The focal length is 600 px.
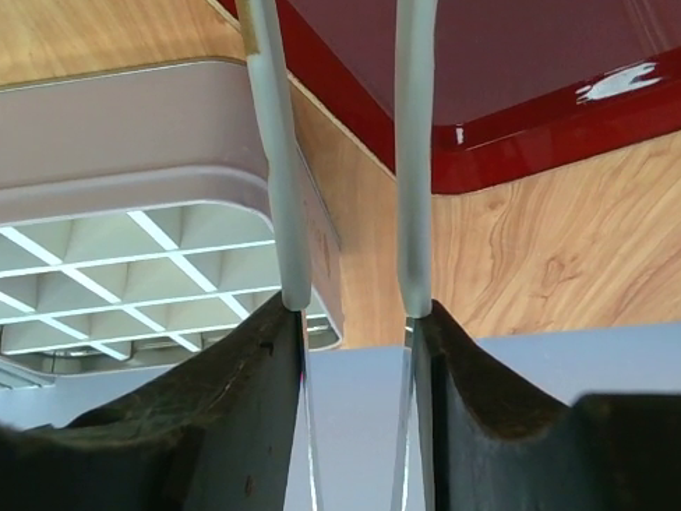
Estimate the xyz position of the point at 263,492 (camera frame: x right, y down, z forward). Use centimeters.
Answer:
(-1.3, 4.0, 10.5)

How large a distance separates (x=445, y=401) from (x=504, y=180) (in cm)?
19.1

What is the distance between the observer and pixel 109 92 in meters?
0.209

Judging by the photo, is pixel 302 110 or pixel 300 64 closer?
pixel 300 64

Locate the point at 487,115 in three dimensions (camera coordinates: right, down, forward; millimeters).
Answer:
(60, -57, 240)

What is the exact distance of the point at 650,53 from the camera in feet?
0.688

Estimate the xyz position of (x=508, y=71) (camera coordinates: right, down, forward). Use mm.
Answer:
(63, -68, 217)

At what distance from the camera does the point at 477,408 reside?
77mm

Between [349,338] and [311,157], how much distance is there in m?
0.290

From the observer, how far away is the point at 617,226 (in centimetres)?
34.9

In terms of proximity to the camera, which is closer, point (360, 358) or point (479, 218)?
point (479, 218)

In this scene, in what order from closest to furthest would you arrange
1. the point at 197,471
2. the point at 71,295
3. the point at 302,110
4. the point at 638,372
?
the point at 197,471, the point at 302,110, the point at 71,295, the point at 638,372

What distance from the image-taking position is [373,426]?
58.1cm

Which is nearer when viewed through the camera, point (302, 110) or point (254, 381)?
point (254, 381)

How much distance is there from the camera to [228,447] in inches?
3.21

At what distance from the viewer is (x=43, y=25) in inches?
7.62

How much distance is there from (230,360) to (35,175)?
134mm

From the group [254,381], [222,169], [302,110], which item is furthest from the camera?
[302,110]

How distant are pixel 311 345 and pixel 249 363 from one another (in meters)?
0.253

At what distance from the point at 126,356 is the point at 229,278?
0.129m

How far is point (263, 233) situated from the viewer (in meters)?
0.224

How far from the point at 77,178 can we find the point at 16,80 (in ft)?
0.172

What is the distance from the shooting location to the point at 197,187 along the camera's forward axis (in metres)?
0.187
